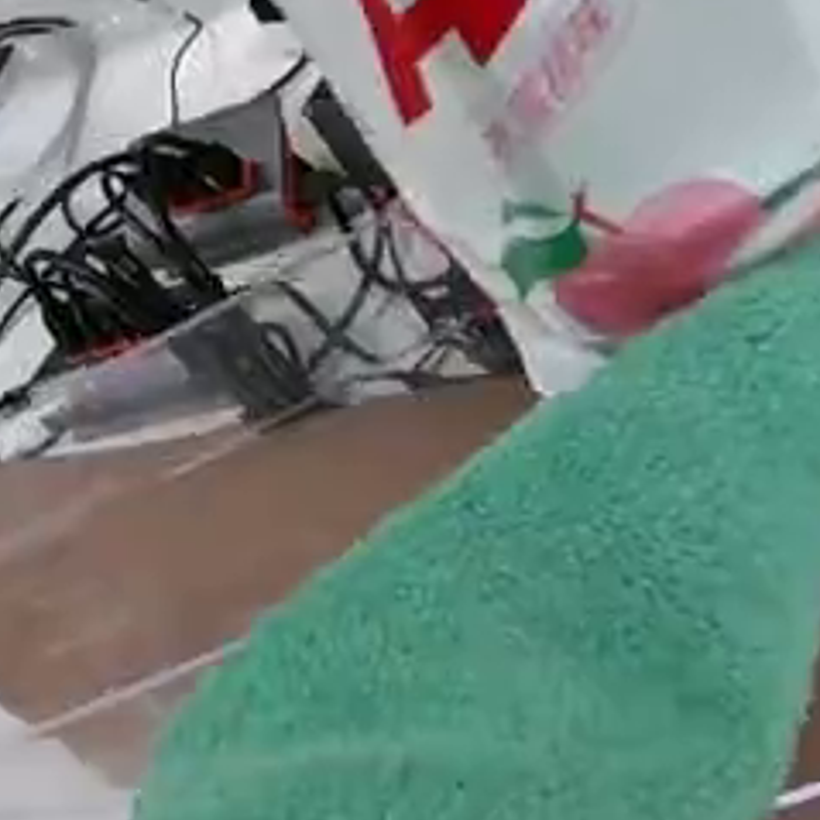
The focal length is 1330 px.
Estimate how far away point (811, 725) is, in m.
0.361
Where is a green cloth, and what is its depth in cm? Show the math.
Pixel: (437, 807)
Opposite edges: (195, 697), (789, 754)
Span in pixels = √((789 - 195)² + (754 - 697)²) = 597 px
Actual span ≈ 6.3 cm
Depth = focal length · actual span / span in pixels = 1330 · 6.3 / 597 = 14.0 cm
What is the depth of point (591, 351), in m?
0.173
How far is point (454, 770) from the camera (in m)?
0.130
